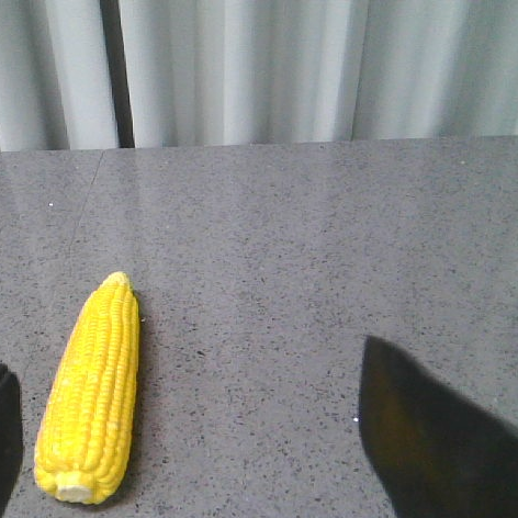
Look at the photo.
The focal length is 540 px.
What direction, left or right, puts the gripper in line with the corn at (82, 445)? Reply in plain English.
In the photo, the corn at (82, 445) is found to the left of the gripper.
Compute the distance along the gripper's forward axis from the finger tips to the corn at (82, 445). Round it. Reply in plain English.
Along where the gripper points, the separation between its tips and the corn at (82, 445) is 13 cm.
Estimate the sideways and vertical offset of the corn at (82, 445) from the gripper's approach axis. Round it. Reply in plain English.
To line the gripper up with the corn at (82, 445) in its own frame, it should move 6 cm left and 12 cm down.
